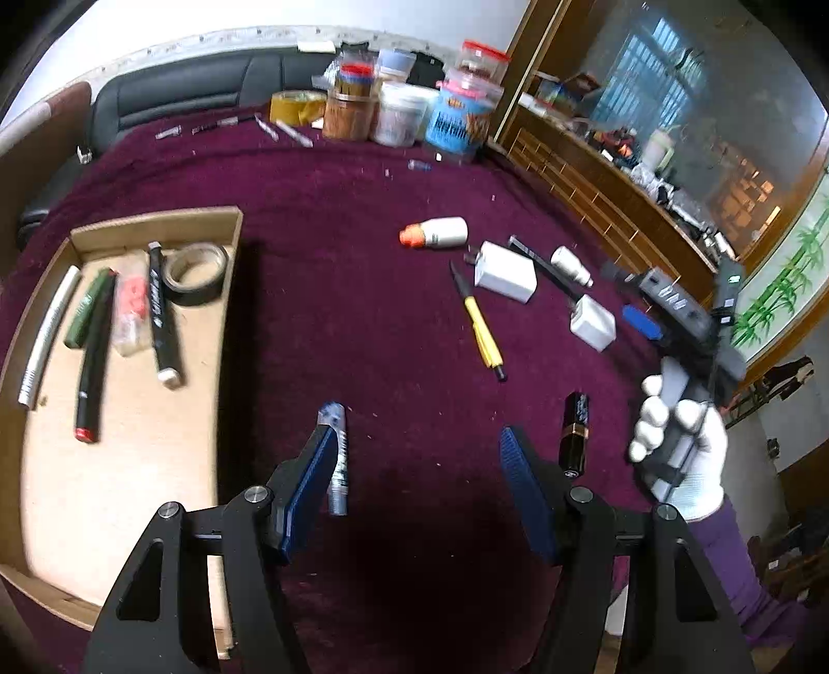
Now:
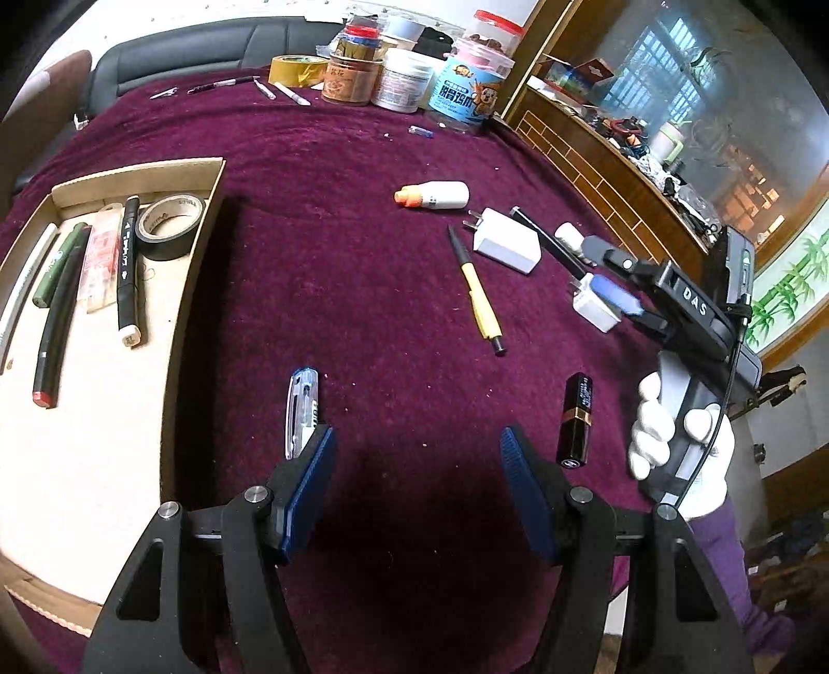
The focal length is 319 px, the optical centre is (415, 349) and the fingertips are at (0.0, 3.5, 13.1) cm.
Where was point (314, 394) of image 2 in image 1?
[341, 426]
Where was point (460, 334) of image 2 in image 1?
[466, 364]
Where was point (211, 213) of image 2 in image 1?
[233, 261]
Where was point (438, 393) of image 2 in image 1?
[448, 418]
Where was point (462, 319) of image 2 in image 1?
[467, 350]
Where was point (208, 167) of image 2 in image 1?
[225, 216]
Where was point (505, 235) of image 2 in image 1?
[503, 267]
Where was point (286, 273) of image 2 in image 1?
[308, 316]
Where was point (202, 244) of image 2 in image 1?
[227, 292]
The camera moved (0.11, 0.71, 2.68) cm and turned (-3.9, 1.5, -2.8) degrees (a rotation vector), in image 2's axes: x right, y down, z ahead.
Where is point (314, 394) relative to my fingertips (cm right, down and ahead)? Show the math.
In image 1: (341, 426)
Lens distortion: small
With the camera's turn undone = (341, 426) rotated by (3.9, -1.5, 2.8) degrees = (330, 400)
Shift in x = 330 - 314 = 16 px
Pixels from centre = 330 - 415 = -85 px
Depth = (focal length * move right - pixels from centre * move ahead) / shift = (319 * 0.11 - (-85) * 2.68) / 16 = (35.09 - (-227.8)) / 16 = 262.89 / 16 = 16.4 cm
Right of the camera ~ -5.5 cm
Down from the camera ~ 2.4 cm
Offset = (right, down, depth) - fingertips = (-5.5, 2.4, 16.4) - (0.0, 3.5, 13.1) = (-5.5, -1.1, 3.3) cm
Would the fingertips close on that exact spot? no
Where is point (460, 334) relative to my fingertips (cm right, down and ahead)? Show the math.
In image 1: (466, 364)
Lens distortion: small
With the camera's turn undone = (466, 364) rotated by (3.9, -1.5, 2.8) degrees = (457, 345)
Shift in y = 345 - 334 = 11 px
Pixels from centre = 345 - 349 = -4 px
Depth = (focal length * move down - pixels from centre * move ahead) / shift = (319 * 0.71 - (-4) * 2.68) / 11 = (226.49 - (-10.72)) / 11 = 237.21 / 11 = 21.6 cm
Right of the camera = (x - centre x) * depth / focal length = (460 - 415) * 21.6 / 319 = 3.0 cm
Down from the camera = (y - centre y) * depth / focal length = (334 - 349) * 21.6 / 319 = -1.0 cm
Offset = (right, down, depth) - fingertips = (3.0, -1.0, 21.6) - (0.0, 3.5, 13.1) = (3.0, -4.5, 8.5) cm
Would the fingertips close on that exact spot? no
